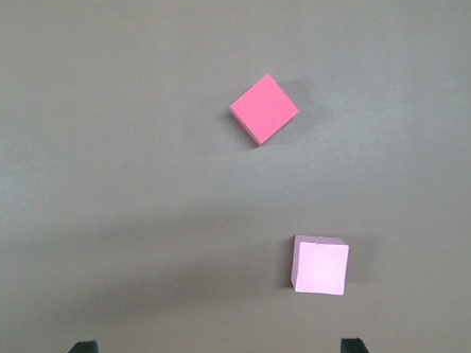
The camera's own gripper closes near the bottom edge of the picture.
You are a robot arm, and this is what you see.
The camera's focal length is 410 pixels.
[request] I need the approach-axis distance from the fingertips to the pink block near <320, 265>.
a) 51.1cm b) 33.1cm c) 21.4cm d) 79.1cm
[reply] b
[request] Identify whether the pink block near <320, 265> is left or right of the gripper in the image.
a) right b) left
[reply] a
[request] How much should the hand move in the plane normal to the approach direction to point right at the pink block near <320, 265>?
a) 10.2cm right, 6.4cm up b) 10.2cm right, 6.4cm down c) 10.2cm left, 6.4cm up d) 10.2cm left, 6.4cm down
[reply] b
